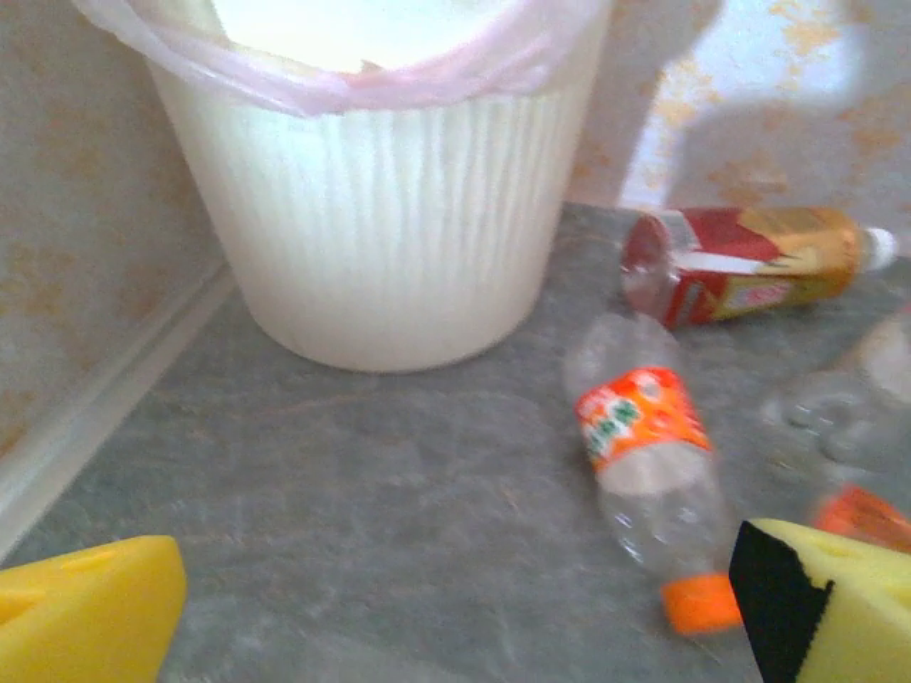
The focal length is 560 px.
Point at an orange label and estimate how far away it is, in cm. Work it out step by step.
Pixel: (644, 409)
Edge pixels: (584, 436), (690, 403)
Apparent size = sqrt((690 - 584)^2 + (436 - 403)^2) = 111 px
True size: about 5.2 cm
Depth = focal length * true size / apparent size = 560 * 5.2 / 111 = 26.2 cm
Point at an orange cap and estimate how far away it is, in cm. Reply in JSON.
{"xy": [701, 604], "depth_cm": 22.2}
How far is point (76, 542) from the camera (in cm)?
26.7
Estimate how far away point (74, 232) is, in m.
0.371
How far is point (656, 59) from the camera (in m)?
0.414
